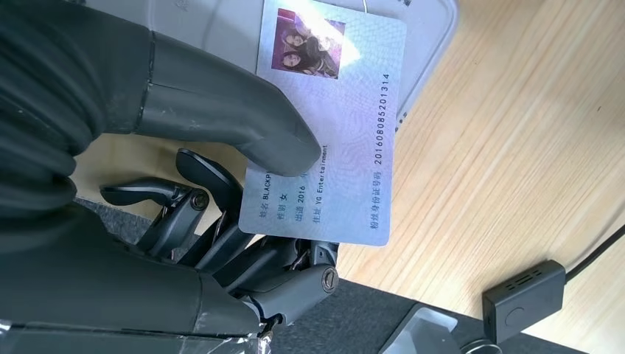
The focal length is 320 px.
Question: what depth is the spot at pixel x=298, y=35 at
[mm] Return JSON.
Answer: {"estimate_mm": 154}

